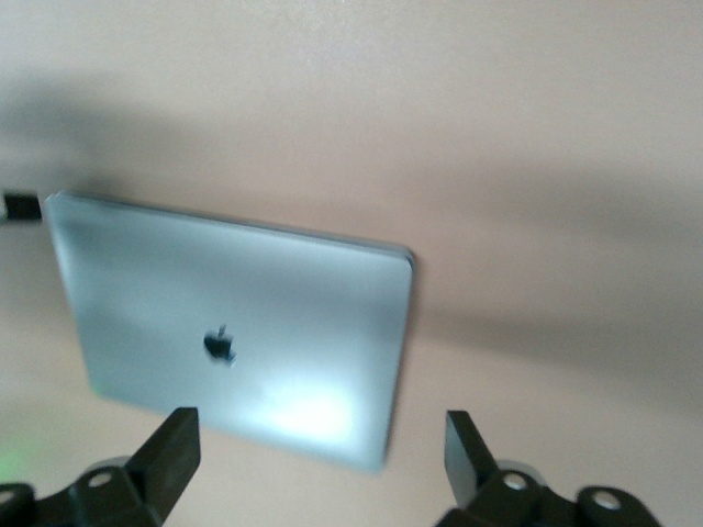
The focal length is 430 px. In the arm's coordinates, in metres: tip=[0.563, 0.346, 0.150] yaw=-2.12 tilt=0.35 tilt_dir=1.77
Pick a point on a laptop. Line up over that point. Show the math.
Laptop: pixel (265, 326)
Spot straight below the gripper: (391, 279)
Gap right in the image ≈ -0.100 m
Gap up in the image ≈ -0.049 m
Image right, in the arm's axes = (cos(yaw), sin(yaw)) = (cos(-2.12), sin(-2.12)) = (-0.522, -0.853)
Image up, in the arm's axes = (-sin(yaw), cos(yaw)) = (0.853, -0.522)
Move = gap right · image right + gap up · image up = -0.100 · (-0.522, -0.853) + (-0.049) · (0.853, -0.522) = (0.010, 0.111) m
Goal = tip + move = (0.563, 0.346) + (0.010, 0.111) = (0.573, 0.457) m
Distance to move = √(0.010² + 0.111²) = 0.111 m
Lined up before moving (within 0.02 m)? 0.111 ≥ 0.02, so no
